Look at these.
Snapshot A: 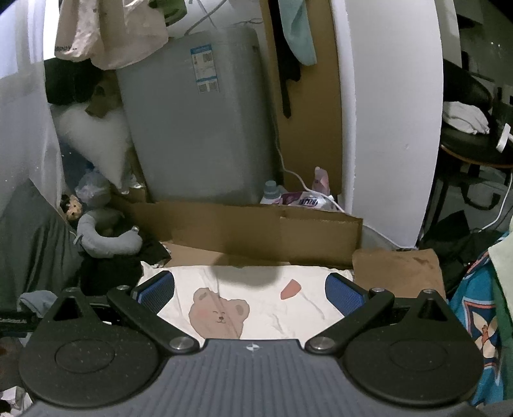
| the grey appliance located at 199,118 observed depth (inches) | 26.5 |
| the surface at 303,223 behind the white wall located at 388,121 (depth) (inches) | 8.5 |
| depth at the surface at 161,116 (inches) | 27.4 |
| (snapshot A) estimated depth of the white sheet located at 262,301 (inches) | 26.9 |
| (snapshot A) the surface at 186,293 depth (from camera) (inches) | 29.1 |
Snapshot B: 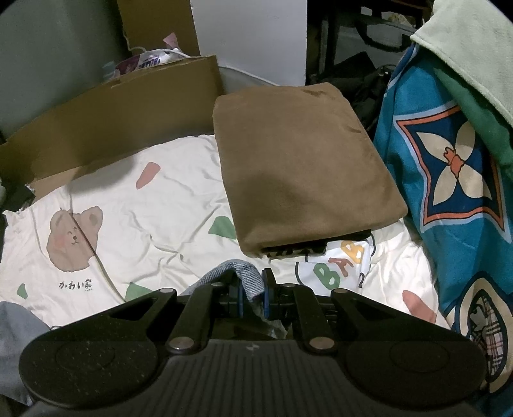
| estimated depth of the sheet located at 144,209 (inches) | 17.4 |
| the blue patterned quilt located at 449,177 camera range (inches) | 8.9 |
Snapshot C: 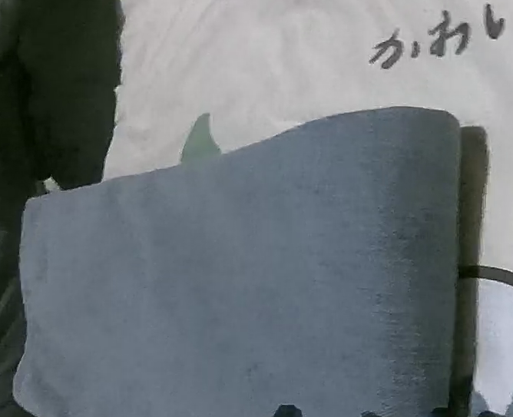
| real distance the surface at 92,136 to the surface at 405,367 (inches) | 18.0 |
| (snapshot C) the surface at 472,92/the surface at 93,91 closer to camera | surface at 472,92 |
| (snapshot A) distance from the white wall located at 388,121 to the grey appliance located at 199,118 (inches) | 20.9 |
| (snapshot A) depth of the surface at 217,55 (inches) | 21.7 |
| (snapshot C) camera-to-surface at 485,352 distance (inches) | 5.5 |
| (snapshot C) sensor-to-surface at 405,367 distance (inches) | 5.5 |
